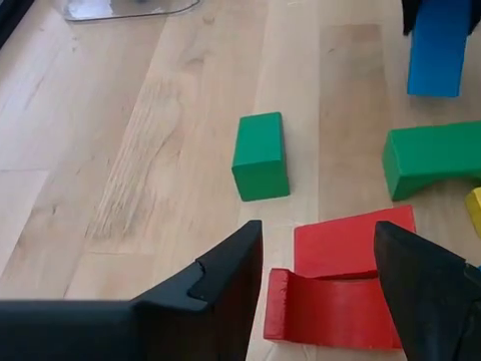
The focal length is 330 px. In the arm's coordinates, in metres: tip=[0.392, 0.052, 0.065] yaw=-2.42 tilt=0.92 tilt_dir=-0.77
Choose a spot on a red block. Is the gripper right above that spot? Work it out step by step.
Red block: pixel (333, 242)
Where the gripper would land: (324, 286)
Error right in the image: about 0.006 m
Error up in the image: about 0.022 m
Image right, in the arm's axes = (cos(yaw), sin(yaw)) = (cos(-2.42), sin(-2.42)) = (-0.751, -0.661)
Image up, in the arm's axes = (-sin(yaw), cos(yaw)) = (0.661, -0.751)
Move = error right * image right + error up * image up = 0.006 * (-0.751, -0.661) + 0.022 * (0.661, -0.751) = (0.010, -0.020) m
Target = tip + move = (0.392, 0.052) + (0.010, -0.020) = (0.402, 0.032) m
Distance to move = sqrt(0.010^2 + (-0.020)^2) = 0.022 m
Lined up (within 0.02 m)? 0.022 >= 0.02, so no
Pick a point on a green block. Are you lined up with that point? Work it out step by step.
Green block: pixel (462, 149)
Where the gripper would land: (324, 286)
Error right in the image: about 0.075 m
Error up in the image: about 0.061 m
Image right, in the arm's axes = (cos(yaw), sin(yaw)) = (cos(-2.42), sin(-2.42)) = (-0.751, -0.661)
Image up, in the arm's axes = (-sin(yaw), cos(yaw)) = (0.661, -0.751)
Move = error right * image right + error up * image up = 0.075 * (-0.751, -0.661) + 0.061 * (0.661, -0.751) = (-0.016, -0.095) m
Target = tip + move = (0.392, 0.052) + (-0.016, -0.095) = (0.376, -0.043) m
Distance to move = sqrt((-0.016)^2 + (-0.095)^2) = 0.096 m
Lined up (within 0.02 m)? 0.096 >= 0.02, so no
